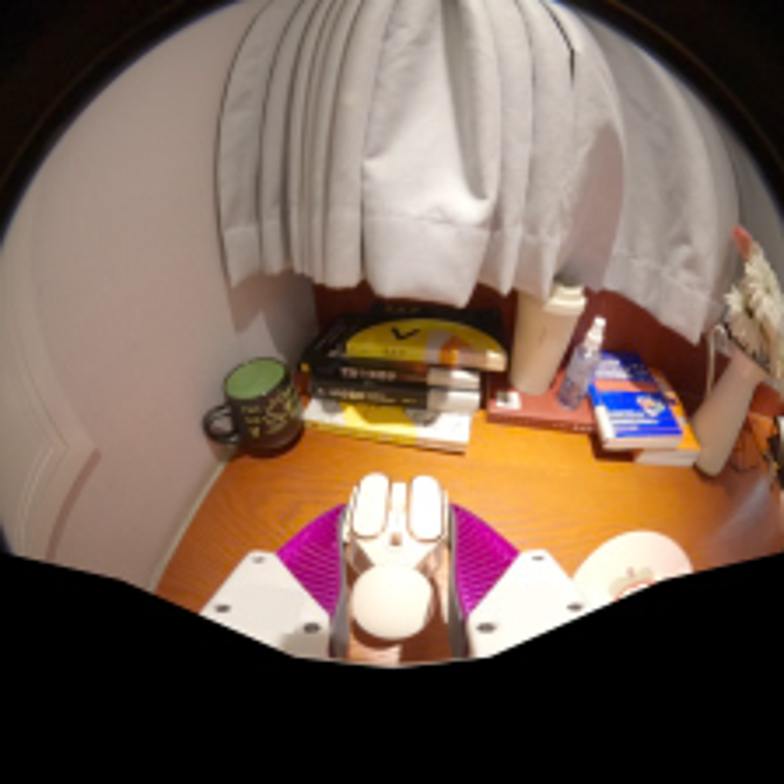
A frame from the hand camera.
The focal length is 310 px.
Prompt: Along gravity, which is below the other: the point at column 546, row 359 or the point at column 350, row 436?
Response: point at column 350, row 436

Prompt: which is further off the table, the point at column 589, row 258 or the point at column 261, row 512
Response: point at column 589, row 258

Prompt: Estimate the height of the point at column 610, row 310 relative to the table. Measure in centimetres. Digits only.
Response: 13.1

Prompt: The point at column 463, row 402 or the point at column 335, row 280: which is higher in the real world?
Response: point at column 335, row 280

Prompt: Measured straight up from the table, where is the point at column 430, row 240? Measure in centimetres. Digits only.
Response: 24.3

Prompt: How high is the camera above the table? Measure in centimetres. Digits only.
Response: 29.1

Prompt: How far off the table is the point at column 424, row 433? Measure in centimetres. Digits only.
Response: 2.4

